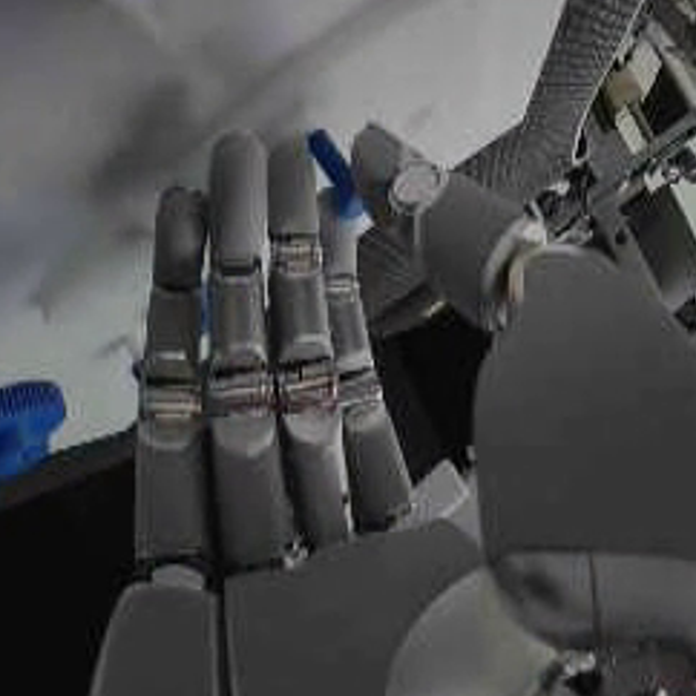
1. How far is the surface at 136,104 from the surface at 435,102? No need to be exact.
Approximately 12 cm.
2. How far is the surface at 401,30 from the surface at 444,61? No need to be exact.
Approximately 3 cm.
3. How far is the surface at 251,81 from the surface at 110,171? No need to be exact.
Approximately 4 cm.
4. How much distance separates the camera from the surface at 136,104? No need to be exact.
Approximately 8 cm.
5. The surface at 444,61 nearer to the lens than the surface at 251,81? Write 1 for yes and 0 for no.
0
